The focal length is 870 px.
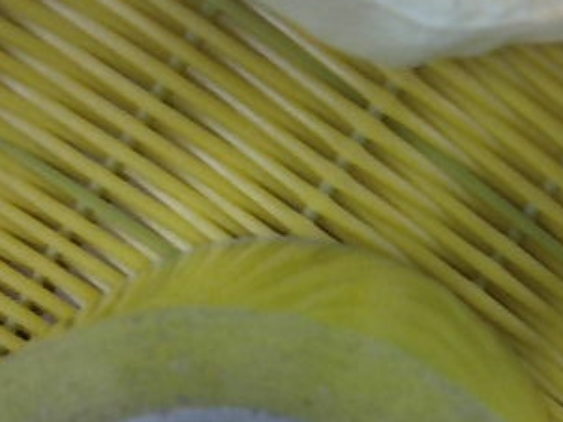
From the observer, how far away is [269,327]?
11.6cm

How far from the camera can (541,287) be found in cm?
16.0

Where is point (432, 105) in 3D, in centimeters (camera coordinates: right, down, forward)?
(2.7, -1.9, 15.5)

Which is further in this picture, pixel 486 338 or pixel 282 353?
pixel 486 338

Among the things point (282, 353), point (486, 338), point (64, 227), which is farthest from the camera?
point (64, 227)

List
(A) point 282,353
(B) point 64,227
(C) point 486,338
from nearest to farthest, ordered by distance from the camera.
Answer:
(A) point 282,353 → (C) point 486,338 → (B) point 64,227

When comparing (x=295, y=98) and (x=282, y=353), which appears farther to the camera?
(x=295, y=98)

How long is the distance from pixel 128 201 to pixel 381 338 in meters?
0.070

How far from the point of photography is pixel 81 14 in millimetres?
163

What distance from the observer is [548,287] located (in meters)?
0.159

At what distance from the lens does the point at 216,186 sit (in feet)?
0.543

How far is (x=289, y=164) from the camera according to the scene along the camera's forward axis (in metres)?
0.163

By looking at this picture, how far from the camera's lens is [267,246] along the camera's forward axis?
0.521 ft

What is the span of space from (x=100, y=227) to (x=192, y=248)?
18 millimetres

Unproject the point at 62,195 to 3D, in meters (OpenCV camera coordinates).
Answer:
(-0.041, -0.003, 0.172)

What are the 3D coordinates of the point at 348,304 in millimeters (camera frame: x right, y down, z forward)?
(10, 14, 126)

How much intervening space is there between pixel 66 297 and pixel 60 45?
4.7 centimetres

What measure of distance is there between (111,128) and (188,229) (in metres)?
0.023

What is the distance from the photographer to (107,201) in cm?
16.9

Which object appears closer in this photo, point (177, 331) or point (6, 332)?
point (177, 331)

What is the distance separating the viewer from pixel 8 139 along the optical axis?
0.555 feet

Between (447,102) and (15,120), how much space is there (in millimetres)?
79
